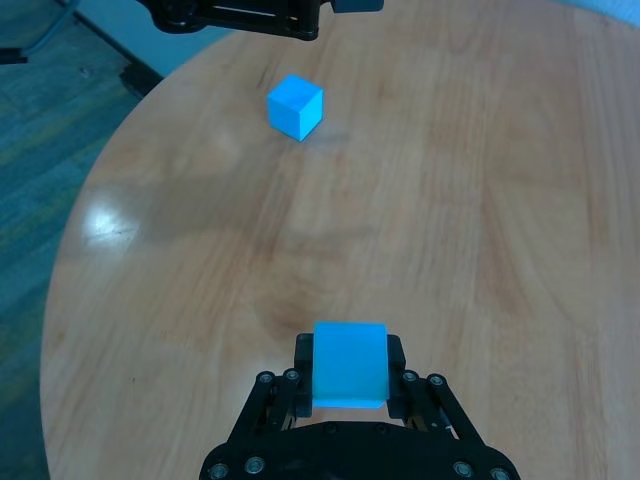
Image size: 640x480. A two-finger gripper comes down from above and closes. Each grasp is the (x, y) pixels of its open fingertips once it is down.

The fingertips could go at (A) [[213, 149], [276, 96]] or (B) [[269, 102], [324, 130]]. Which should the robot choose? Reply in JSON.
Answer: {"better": "B", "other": "slips"}

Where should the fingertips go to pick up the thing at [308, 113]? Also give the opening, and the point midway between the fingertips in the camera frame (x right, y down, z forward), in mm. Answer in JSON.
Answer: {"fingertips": [[264, 99], [321, 141]], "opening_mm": 64, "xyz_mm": [-22, -96, 308]}

